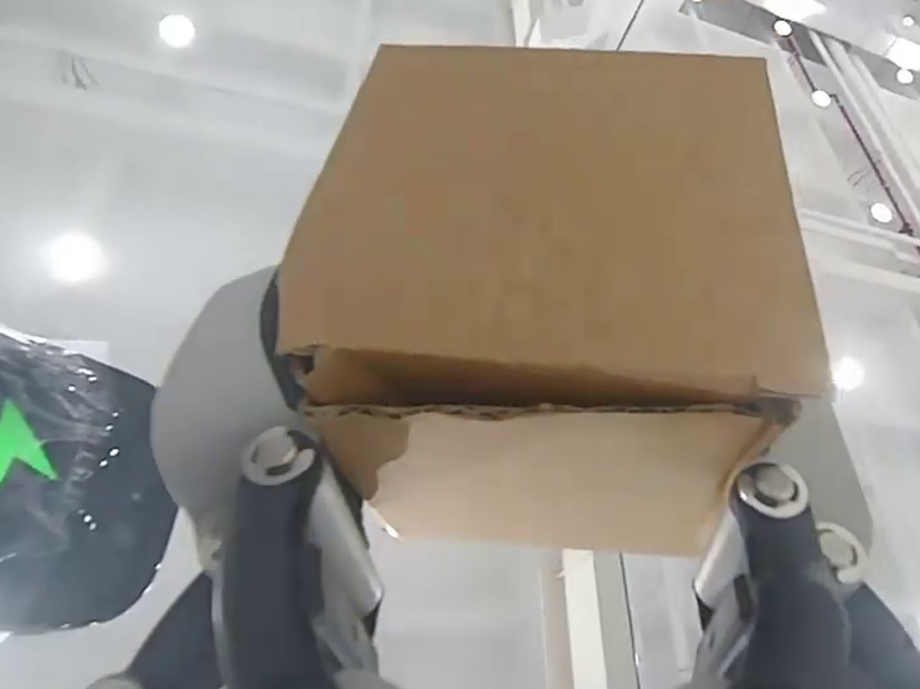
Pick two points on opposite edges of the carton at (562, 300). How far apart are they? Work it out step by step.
True span ≈ 7.7 cm
Endpoints: (280, 290), (820, 310)
Apparent span = √((820 - 280)² + (310 - 290)²) = 540 px
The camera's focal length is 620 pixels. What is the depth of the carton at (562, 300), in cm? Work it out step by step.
Distance = focal length · true span / apparent span = 620 · 7.7 / 540 = 8.8 cm
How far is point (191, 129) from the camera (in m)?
5.281
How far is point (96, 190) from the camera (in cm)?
479.9
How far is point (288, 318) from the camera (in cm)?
8.5
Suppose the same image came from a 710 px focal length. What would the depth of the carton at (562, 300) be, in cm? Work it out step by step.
Distance = focal length · true span / apparent span = 710 · 7.7 / 540 = 10.1 cm
